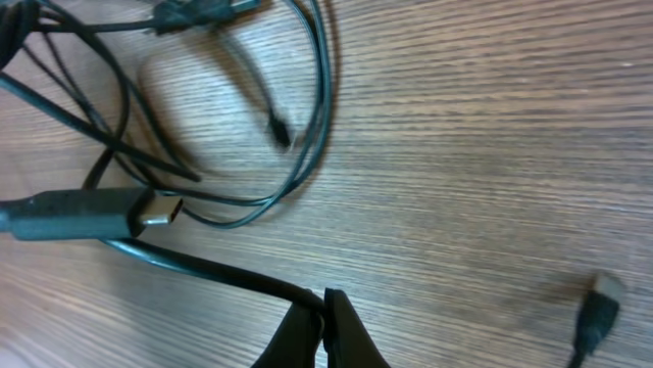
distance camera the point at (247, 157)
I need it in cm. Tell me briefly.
Relative to the camera, the point at (247, 157) sits at a depth of 18.5 centimeters.
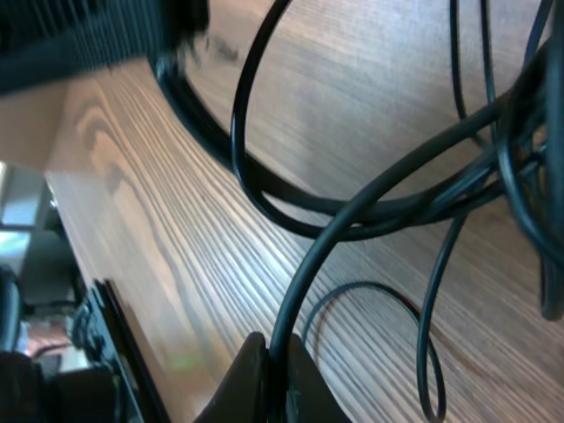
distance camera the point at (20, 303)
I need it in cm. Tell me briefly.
Relative to the camera, the point at (20, 303) sits at a depth of 211.5 centimeters.
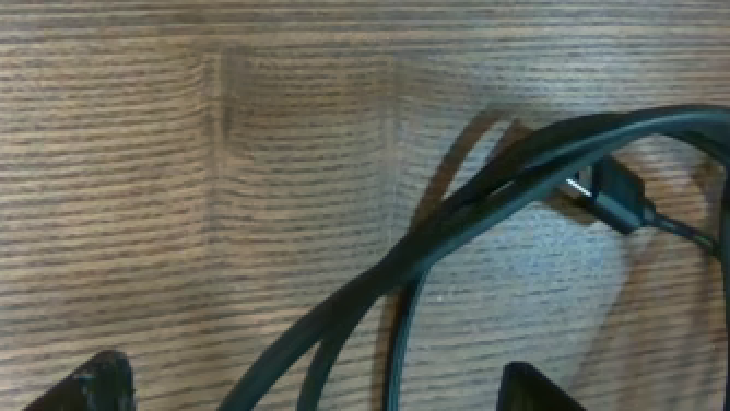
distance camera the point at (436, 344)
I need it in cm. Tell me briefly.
Relative to the camera, the point at (436, 344) sits at a depth of 15.8 centimeters.
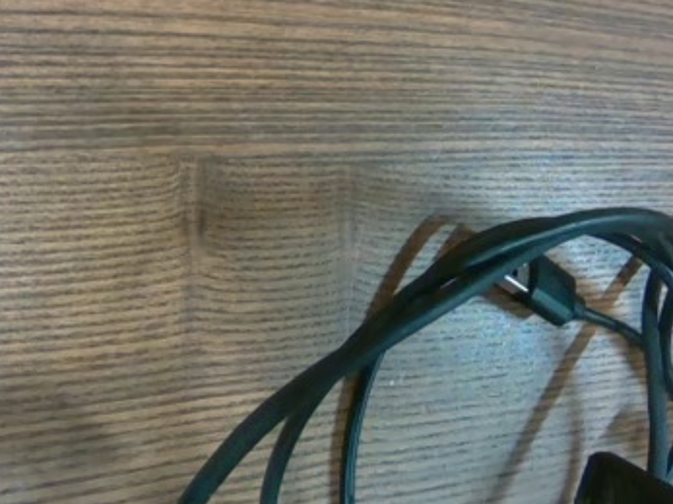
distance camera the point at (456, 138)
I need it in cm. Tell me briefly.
Relative to the camera, the point at (456, 138) sits at a depth of 16.0 centimeters.
